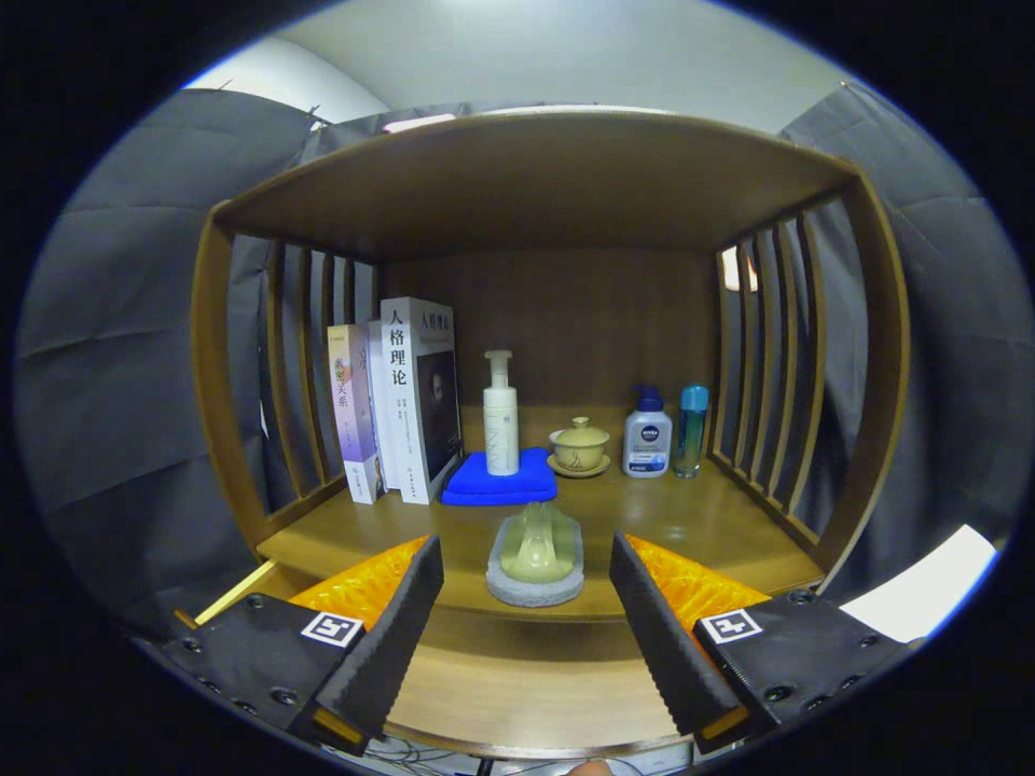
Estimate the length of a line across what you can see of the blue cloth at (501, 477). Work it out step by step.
Actual size ≈ 12.8 cm
Endpoints: (448, 482), (554, 474)
Size in the image = √((554 - 448)² + (482 - 474)²) = 106 px
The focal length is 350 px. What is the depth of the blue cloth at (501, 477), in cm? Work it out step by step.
Depth = focal length × actual size / size in the image = 350 × 12.8 / 106 = 42.3 cm
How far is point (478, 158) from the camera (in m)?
0.21
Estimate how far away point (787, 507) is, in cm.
27.6
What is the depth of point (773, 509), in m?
0.30
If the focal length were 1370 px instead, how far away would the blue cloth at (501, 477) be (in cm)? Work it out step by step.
Depth = focal length × actual size / size in the image = 1370 × 12.8 / 106 = 165.4 cm
